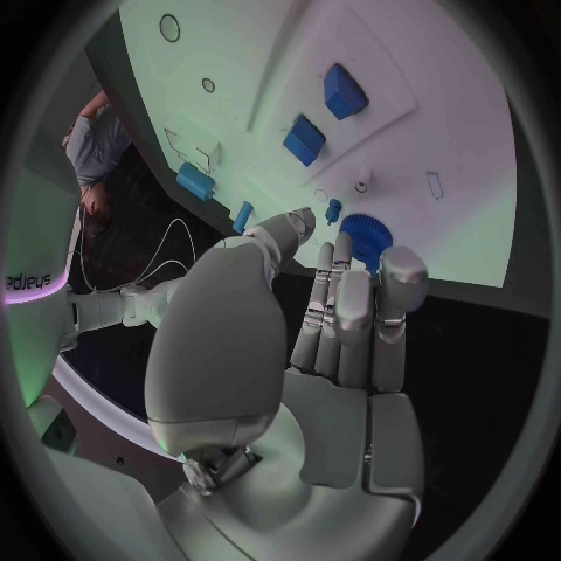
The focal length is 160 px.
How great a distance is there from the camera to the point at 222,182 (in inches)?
9.18

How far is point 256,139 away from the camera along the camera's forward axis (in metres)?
0.13

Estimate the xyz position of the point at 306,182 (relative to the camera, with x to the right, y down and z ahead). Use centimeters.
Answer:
(2.3, -7.8, 14.5)

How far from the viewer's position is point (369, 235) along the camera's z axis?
0.15 m

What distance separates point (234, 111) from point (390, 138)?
0.12 metres

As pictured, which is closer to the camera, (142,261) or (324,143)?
(324,143)

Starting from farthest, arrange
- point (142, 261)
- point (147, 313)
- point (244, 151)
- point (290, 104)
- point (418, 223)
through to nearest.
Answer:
point (142, 261), point (147, 313), point (244, 151), point (418, 223), point (290, 104)

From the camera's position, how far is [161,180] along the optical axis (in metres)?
0.41

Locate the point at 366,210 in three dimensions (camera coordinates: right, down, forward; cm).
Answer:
(8.2, -5.6, 13.9)

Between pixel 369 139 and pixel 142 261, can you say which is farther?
pixel 142 261

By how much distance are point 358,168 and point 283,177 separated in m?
0.08

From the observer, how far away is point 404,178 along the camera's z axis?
84 mm

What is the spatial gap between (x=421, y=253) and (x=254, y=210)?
9.58 inches

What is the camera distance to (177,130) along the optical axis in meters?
0.12

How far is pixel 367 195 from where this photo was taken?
0.12m

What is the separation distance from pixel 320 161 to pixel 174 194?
603 millimetres

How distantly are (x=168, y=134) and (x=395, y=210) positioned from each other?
250mm

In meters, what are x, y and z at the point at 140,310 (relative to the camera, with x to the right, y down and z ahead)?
(-0.415, 0.067, 0.355)

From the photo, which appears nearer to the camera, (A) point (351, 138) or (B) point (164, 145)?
(A) point (351, 138)

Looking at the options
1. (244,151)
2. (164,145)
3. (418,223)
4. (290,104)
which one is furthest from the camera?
(164,145)

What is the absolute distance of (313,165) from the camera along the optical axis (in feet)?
0.38

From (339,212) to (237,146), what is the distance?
0.12 metres

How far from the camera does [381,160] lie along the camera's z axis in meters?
0.09
